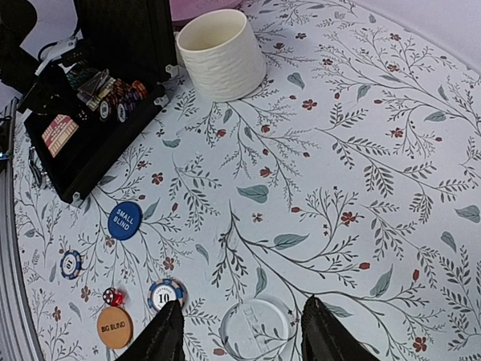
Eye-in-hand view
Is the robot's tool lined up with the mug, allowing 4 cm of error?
no

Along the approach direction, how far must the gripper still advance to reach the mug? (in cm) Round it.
24 cm

